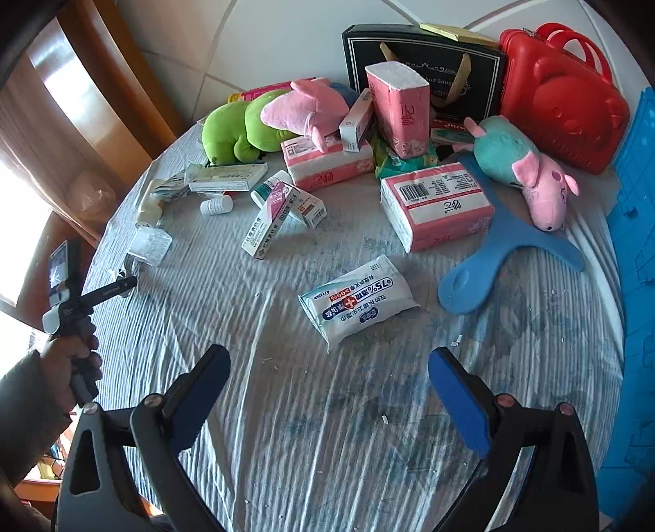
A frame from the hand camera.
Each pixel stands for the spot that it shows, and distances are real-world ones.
Between the spot at (297,298) and the spot at (332,432), what's the distance? Answer in a sentence.
The straight-line distance between the spot at (297,298) and the spot at (332,432) is 15.5cm.
Between the spot at (508,142) and the spot at (491,120), what's the distance? Answer in a sentence.
The straight-line distance between the spot at (508,142) and the spot at (491,120) is 5.1cm.
Between the spot at (359,317) and the spot at (148,123), what's the distance? Answer in a sentence.
The straight-line distance between the spot at (359,317) and the spot at (148,123) is 81.9cm.
Depth-wise, the spot at (148,123) or the spot at (359,317): which comes first? Answer in a sentence.
Measured from the camera, the closer of the spot at (148,123) and the spot at (359,317) is the spot at (359,317).
how about the spot at (297,298), is it farther than 10cm from the camera
Reply YES or NO.
YES
camera to the spot at (491,120) distance pls
Answer in a sentence.
From the lens, the spot at (491,120) is about 25.9cm away.
i need the depth for the spot at (332,432)
Answer in a sentence.
The distance between the lens and the spot at (332,432) is 22.5cm.
